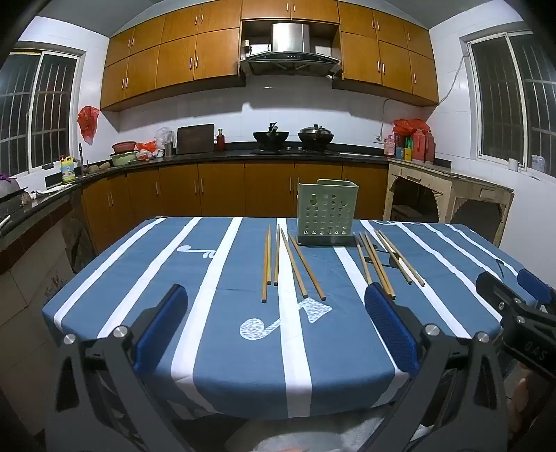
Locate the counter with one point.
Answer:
(43, 204)

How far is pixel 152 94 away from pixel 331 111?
6.020ft

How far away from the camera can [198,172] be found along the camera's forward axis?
156.5 centimetres

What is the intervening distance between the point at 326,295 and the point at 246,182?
139.7 cm

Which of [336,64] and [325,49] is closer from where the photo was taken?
[336,64]

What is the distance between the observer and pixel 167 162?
1529mm

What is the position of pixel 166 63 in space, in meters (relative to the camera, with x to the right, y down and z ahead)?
(-1.039, -1.527, 1.347)

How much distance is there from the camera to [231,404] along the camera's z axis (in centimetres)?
18.3

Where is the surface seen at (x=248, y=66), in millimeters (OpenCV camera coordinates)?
(-256, -1439, 1510)

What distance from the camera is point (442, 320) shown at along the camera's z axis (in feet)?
0.784

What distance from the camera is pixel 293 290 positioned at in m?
0.337

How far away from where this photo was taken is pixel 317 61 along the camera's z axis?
1345 millimetres

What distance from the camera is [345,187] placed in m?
0.432

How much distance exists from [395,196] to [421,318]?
157.8cm

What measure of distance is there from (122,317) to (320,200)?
16.99 inches

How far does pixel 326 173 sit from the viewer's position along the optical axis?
1579 mm

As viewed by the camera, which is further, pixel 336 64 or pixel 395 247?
pixel 336 64

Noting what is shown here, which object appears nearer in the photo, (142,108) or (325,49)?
(325,49)
